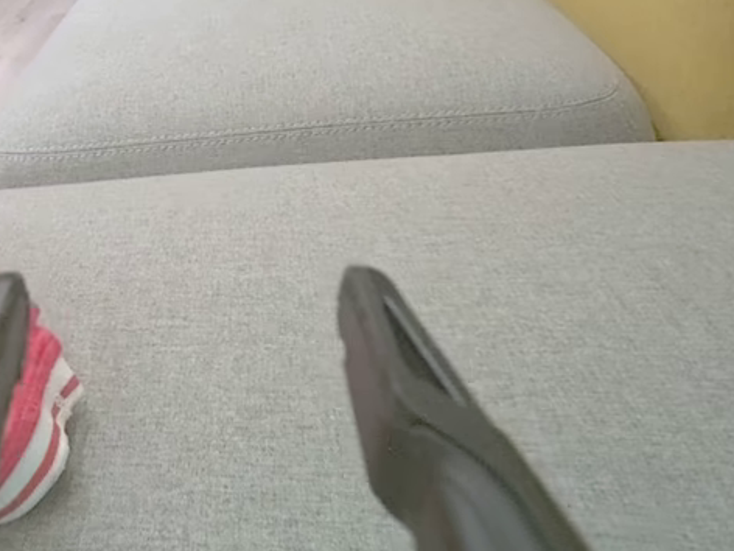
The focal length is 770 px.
Depth-wise, point 615,354 or point 286,2: which comes first?
point 615,354
Tell me the distance from the viewpoint to point 118,3. Measure in meters. Roughly is fine.
0.82
What's the depth to point 80,503 (meters)? Roughly is fine.
0.22
What depth would a depth sensor at the camera report for point 375,39 (meters)? Roughly is fine.
0.66
Depth of point 224,238 minus depth of point 126,361 (meters)? Roughly is fine.
0.08
how far is it point 224,238 to point 118,3
Measure in meters. Roughly is fine.
0.59
